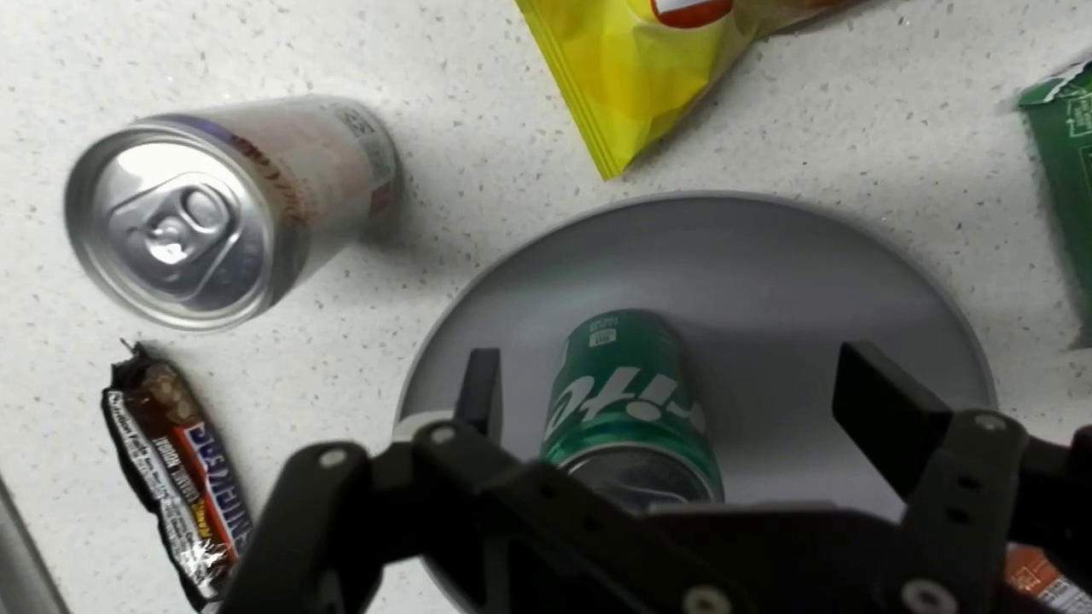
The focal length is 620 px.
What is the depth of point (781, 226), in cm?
24.4
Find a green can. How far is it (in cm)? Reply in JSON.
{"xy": [631, 410], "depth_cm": 18.2}
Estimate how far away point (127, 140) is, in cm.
14.8
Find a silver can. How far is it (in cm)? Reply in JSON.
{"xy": [231, 209], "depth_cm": 15.3}
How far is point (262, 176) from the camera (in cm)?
15.4
